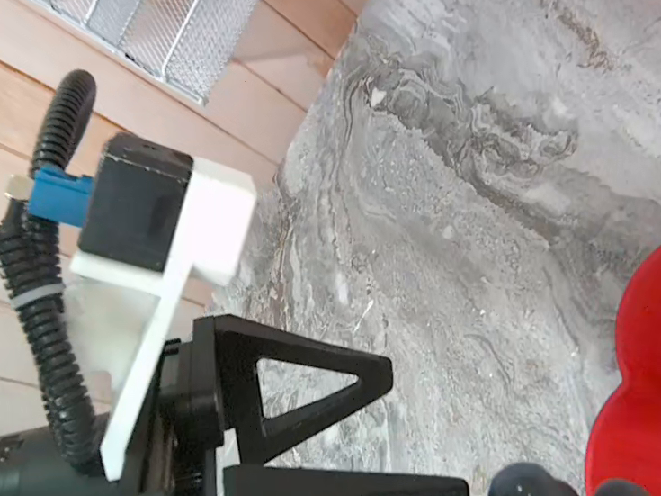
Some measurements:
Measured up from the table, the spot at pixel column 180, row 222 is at 262 mm.
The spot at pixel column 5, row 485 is 267 mm above the table.
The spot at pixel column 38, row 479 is 261 mm above the table.
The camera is 336 mm above the table.
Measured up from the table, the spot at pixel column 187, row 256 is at 256 mm.
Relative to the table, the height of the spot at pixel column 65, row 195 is 287 mm.
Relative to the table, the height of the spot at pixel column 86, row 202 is 282 mm.
